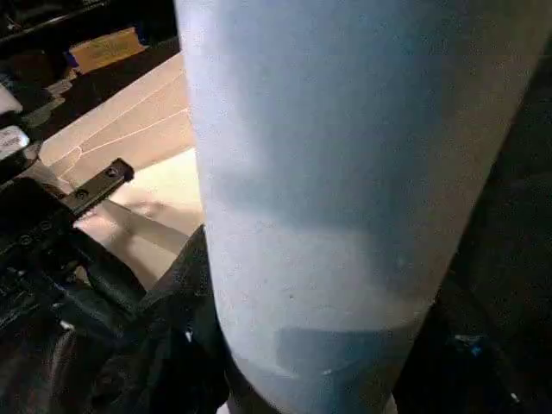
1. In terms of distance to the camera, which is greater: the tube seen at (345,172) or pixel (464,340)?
pixel (464,340)
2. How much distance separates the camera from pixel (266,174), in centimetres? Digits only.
4.6
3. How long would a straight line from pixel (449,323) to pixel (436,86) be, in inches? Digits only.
1.9
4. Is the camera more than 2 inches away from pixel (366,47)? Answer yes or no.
No.
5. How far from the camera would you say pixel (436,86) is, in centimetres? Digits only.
3.8
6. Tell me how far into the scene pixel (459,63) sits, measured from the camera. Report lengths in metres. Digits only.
0.037
